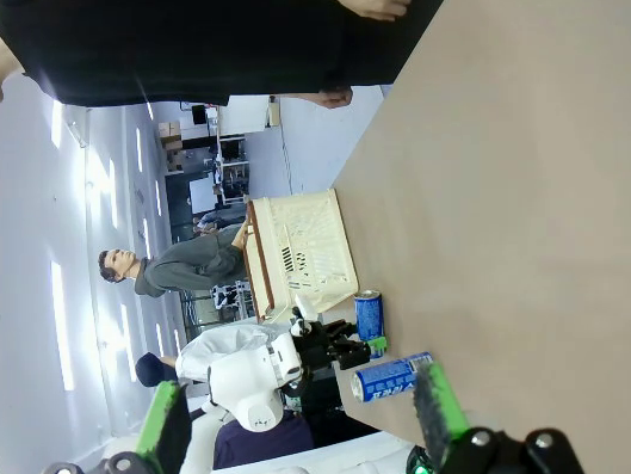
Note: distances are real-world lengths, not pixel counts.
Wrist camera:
measured distance point 539,418 to point 60,228	4.00 meters
farther item, point 2,165 vs point 43,123	point 43,123
point 137,176 depth value	4.92 meters
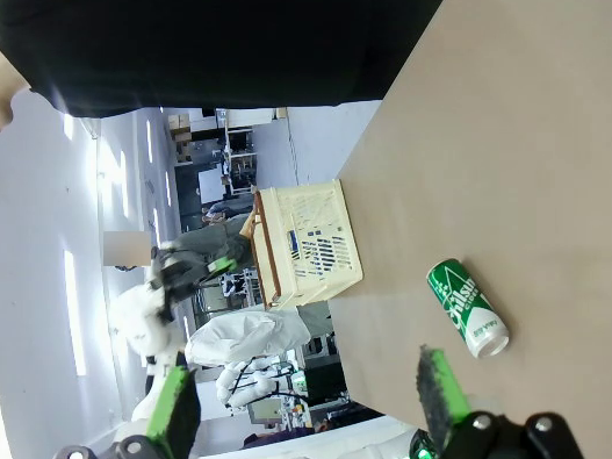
measured distance point 328,156 to point 496,400	2.75 meters
farther item, point 567,22 vs point 344,83	point 344,83
point 88,318 depth value	3.50 meters
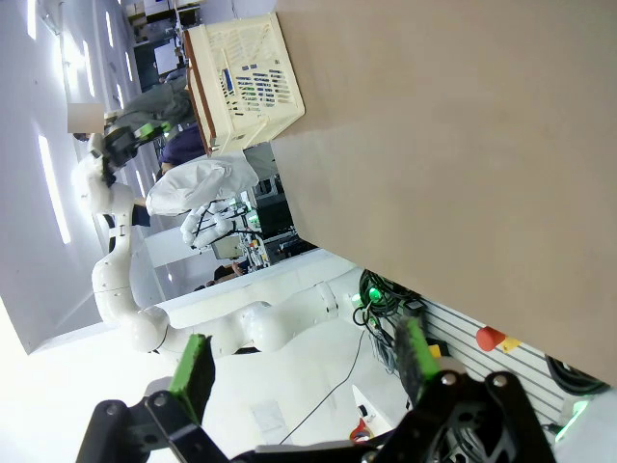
measured distance point 362,293 to point 101,223	3.93 meters
farther item, point 232,176 vs point 179,17	point 179,17
point 227,371 depth value	1.43 meters
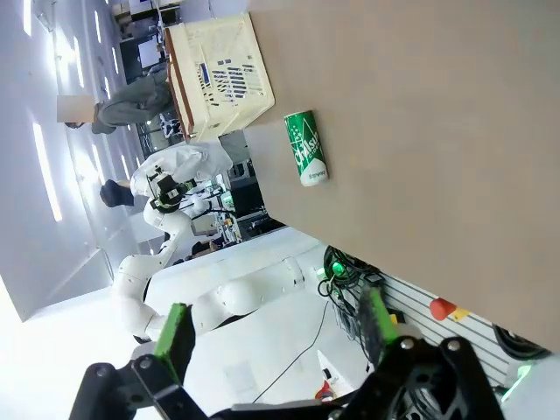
measured distance point 534,346 to point 41,272	3.01 meters
farther item, point 464,357 vs point 371,228	point 371,228
point 81,186 depth value	3.63 meters
